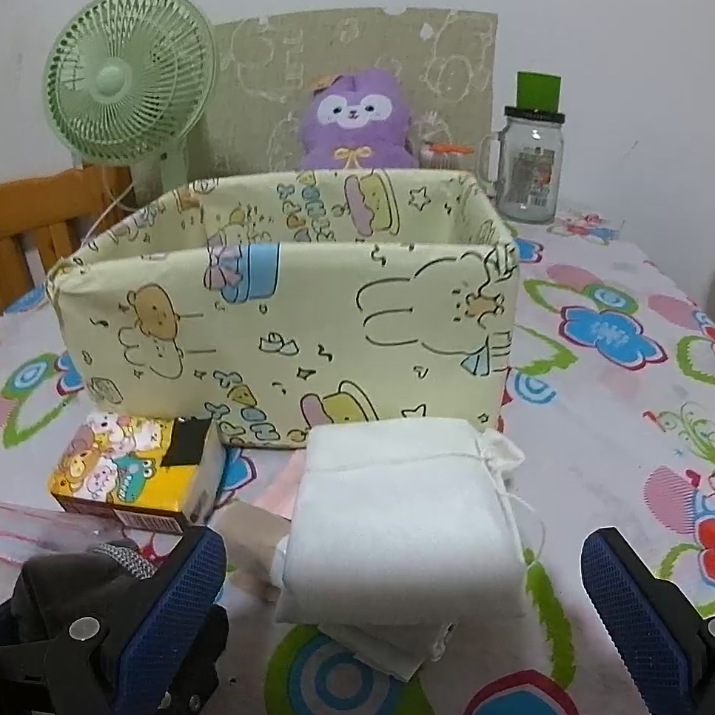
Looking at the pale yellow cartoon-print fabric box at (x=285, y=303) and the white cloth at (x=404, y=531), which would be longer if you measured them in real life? pale yellow cartoon-print fabric box
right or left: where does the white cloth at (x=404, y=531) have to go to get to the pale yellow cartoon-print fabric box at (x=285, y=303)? left
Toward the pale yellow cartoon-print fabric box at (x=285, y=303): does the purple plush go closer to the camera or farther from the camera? closer
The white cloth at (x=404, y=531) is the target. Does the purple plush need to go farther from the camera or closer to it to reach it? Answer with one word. closer
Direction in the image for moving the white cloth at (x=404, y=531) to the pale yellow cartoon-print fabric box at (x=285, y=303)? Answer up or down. up
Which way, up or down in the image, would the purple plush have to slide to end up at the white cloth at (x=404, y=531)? down
